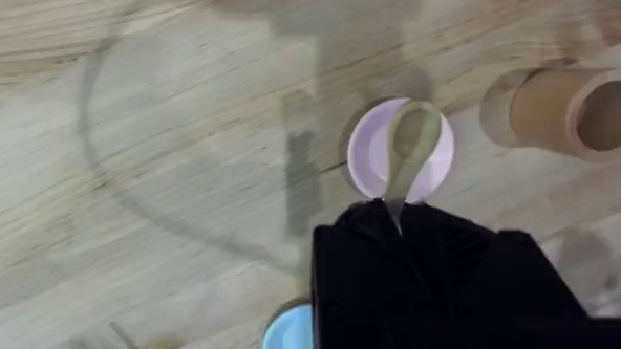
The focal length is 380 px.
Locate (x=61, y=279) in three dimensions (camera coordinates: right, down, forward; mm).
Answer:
(-188, 79, 285)

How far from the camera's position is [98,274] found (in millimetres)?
287

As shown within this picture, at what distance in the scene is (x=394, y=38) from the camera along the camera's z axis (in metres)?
0.270

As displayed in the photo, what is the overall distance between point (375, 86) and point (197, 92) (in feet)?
0.410

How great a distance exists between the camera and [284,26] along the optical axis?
26.0 centimetres

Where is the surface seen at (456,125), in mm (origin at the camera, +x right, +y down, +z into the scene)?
(111, -37, 291)

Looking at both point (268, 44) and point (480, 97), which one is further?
point (480, 97)

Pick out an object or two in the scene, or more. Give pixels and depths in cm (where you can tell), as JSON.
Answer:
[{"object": "pink plate", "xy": [372, 162], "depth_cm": 28.6}, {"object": "pale wooden utensil", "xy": [409, 148]}]

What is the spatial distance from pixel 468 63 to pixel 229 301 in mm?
258

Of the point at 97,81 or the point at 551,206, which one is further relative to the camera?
the point at 551,206

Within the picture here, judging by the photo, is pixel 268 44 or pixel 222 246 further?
pixel 222 246

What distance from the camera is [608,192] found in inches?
12.61

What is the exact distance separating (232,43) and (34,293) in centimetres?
23.9

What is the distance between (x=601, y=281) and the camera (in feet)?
1.125

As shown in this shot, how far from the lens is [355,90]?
0.904 feet

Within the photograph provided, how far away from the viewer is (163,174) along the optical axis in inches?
10.81

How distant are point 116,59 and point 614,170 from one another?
1.275 ft

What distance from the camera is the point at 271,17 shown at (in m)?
0.257
